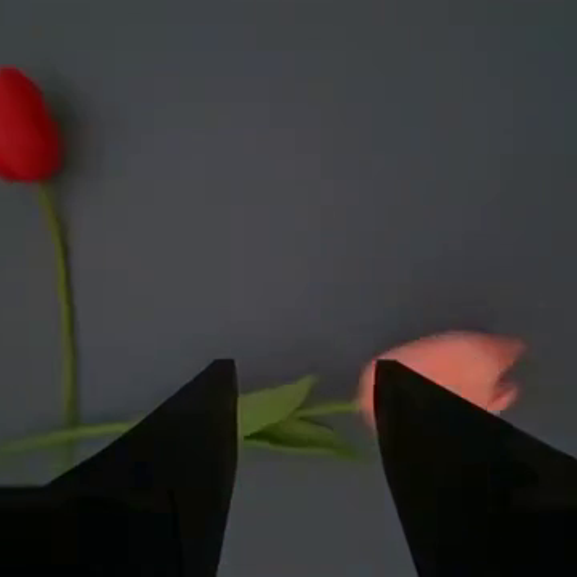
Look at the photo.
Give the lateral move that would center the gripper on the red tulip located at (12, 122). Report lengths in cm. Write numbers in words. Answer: Eleven centimetres left
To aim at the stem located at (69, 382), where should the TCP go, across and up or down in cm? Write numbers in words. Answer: Eleven centimetres left, then eight centimetres down
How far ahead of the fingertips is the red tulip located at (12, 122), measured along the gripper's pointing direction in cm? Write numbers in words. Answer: Thirteen centimetres
